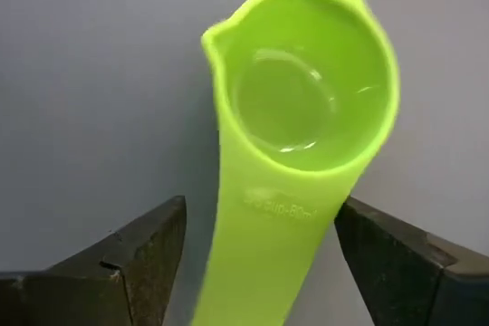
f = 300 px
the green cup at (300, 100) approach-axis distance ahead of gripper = 3 cm
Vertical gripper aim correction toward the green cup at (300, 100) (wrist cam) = Up
